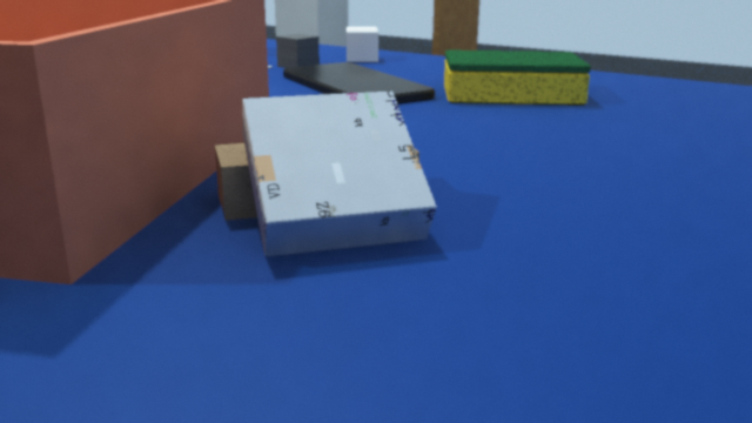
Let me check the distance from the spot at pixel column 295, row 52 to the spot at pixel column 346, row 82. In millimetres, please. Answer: 116 millimetres
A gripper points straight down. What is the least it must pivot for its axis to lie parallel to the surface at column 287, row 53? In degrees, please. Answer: 0°
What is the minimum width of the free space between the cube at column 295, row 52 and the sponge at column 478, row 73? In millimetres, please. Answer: 148 millimetres
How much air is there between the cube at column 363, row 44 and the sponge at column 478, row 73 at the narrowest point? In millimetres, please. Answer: 130 millimetres
